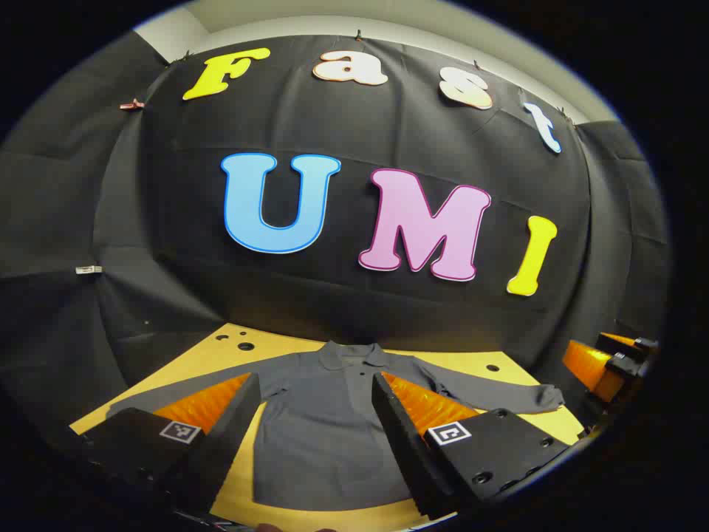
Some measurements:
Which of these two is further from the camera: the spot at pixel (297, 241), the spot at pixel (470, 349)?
spot at pixel (470, 349)

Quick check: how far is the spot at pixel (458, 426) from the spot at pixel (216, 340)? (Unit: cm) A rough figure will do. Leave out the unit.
75

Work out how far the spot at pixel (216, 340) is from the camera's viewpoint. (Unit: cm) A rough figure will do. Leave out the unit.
62

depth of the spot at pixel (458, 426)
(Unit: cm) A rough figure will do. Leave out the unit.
7

